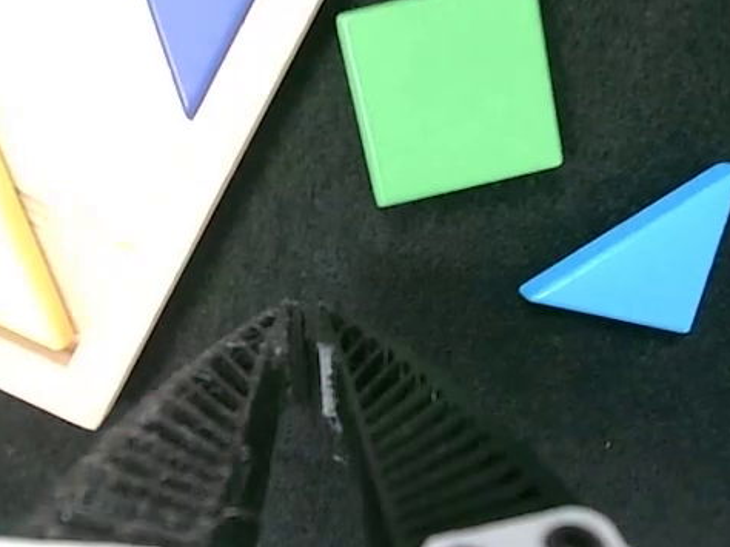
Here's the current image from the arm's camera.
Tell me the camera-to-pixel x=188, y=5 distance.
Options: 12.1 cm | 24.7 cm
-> 12.1 cm
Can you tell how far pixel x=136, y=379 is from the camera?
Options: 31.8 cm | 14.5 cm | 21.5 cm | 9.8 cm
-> 14.5 cm
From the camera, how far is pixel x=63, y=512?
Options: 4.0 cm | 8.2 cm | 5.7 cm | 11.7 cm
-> 8.2 cm
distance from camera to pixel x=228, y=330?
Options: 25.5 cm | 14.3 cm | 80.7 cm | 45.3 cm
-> 14.3 cm
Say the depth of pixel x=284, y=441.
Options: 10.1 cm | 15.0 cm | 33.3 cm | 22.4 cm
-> 15.0 cm
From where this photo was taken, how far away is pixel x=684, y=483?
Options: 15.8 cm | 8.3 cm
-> 15.8 cm
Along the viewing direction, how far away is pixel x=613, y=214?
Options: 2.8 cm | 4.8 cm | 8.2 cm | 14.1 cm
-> 14.1 cm
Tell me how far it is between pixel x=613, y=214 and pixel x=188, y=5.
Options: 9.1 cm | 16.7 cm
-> 9.1 cm
